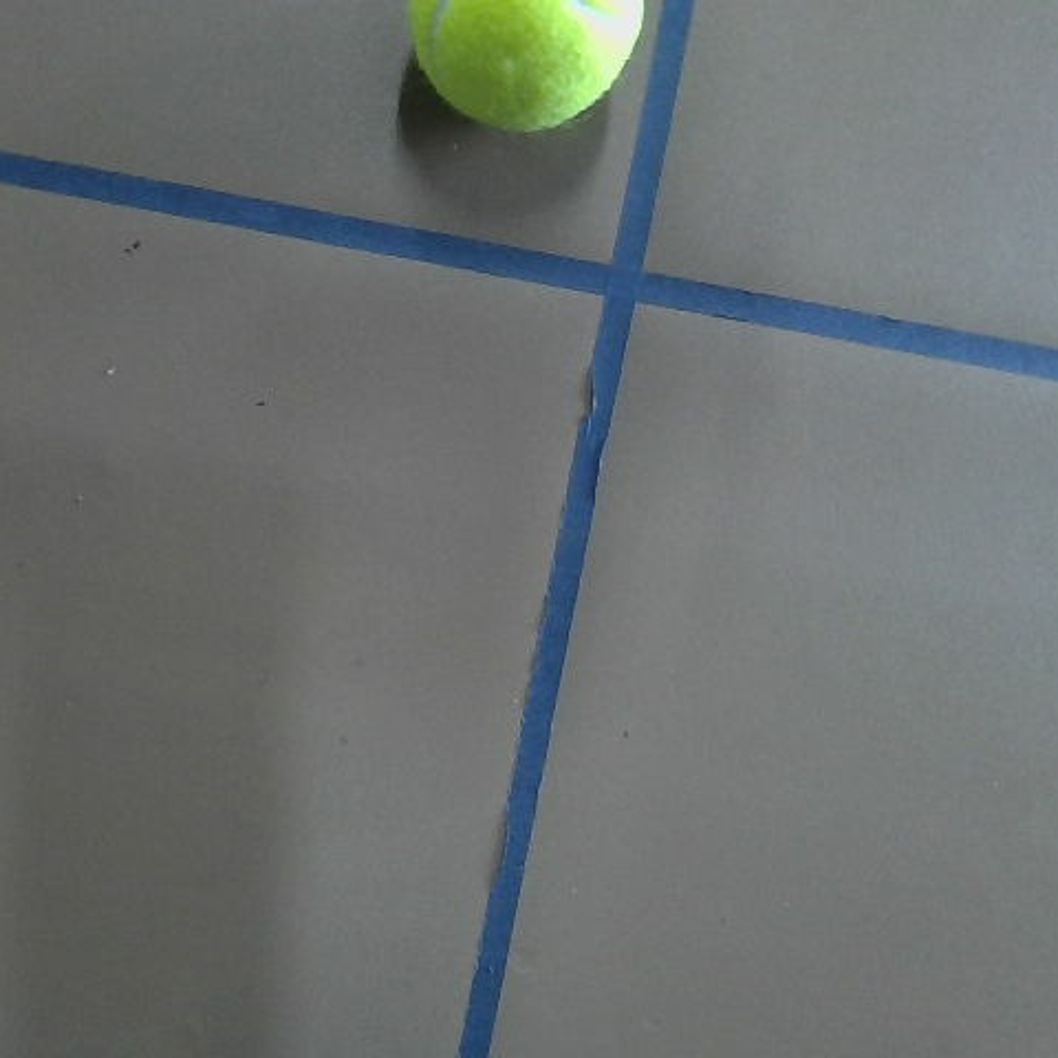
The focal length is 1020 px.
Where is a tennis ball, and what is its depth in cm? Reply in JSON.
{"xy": [514, 65], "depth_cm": 27.6}
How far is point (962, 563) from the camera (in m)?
0.34
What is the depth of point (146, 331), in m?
0.33
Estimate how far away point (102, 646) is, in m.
0.34
